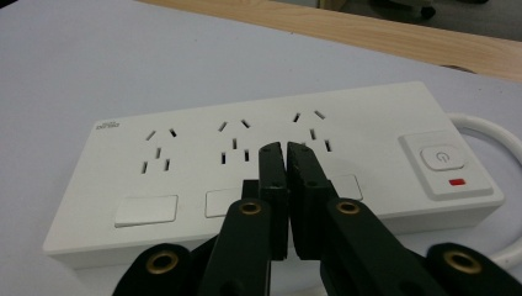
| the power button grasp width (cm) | 1.9 |
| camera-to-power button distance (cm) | 12.9 |
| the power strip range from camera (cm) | 15.2 |
